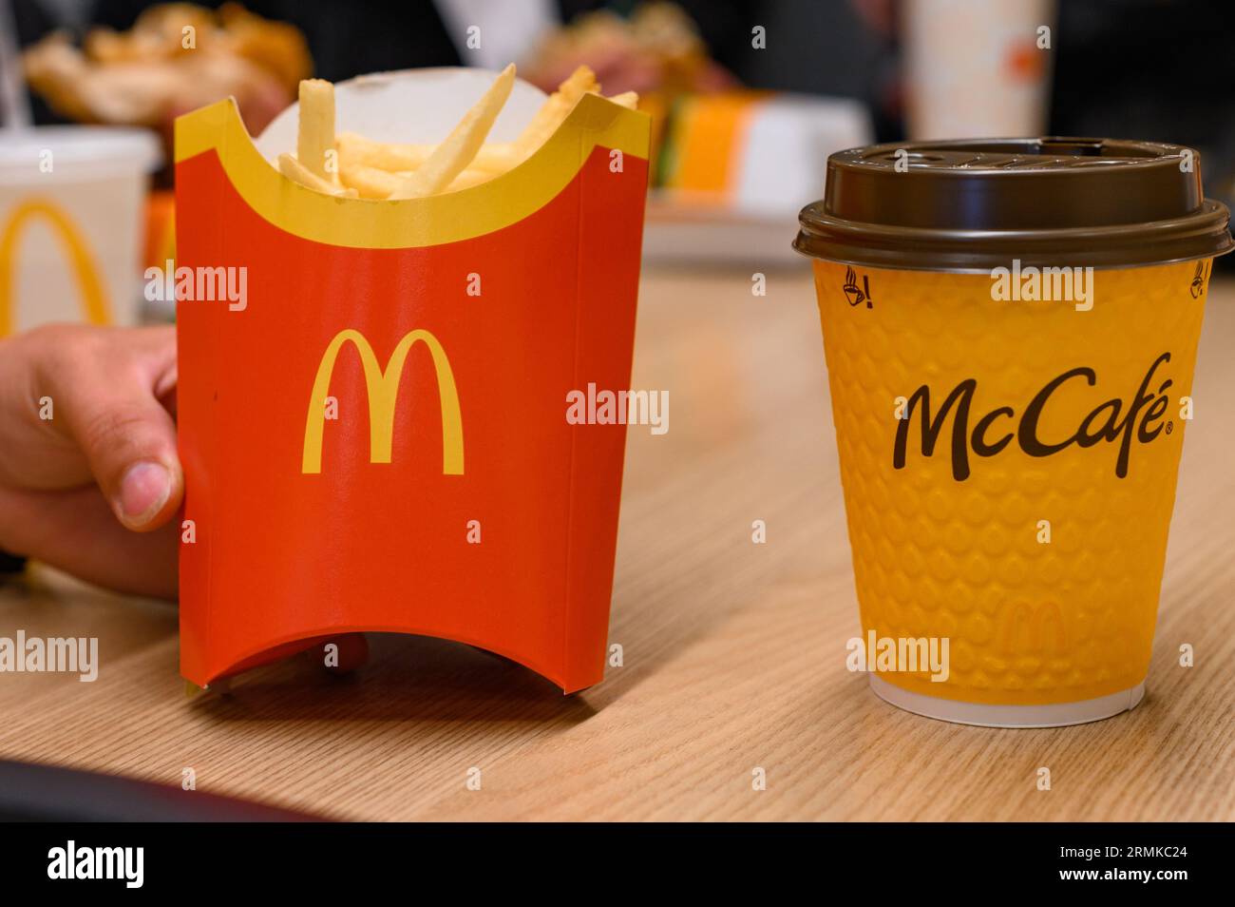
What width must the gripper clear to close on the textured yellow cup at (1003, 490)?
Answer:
About 3.6 inches.
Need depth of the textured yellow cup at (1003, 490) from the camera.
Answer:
About 17.4 inches.
